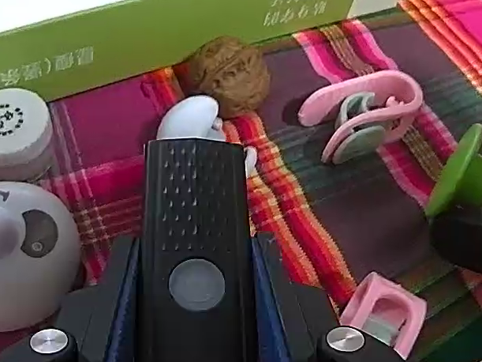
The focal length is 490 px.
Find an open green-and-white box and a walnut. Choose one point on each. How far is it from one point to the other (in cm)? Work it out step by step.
Open green-and-white box: at (114, 28), depth ≈ 15.9 cm
Walnut: at (223, 77), depth ≈ 15.9 cm
Difference across the image ≈ 4.0 cm
Depth difference = 15.9 − 15.9 = 0.0 cm
Total distance = √(difference across the image² + depth difference²) = √(4.0² + 0.0²) = 4.0 cm
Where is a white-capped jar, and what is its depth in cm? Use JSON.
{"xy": [8, 134], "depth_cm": 14.0}
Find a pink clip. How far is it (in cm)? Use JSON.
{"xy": [364, 111], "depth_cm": 16.6}
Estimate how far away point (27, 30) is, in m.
0.143
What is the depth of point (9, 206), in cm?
12.0
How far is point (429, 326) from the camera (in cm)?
12.6
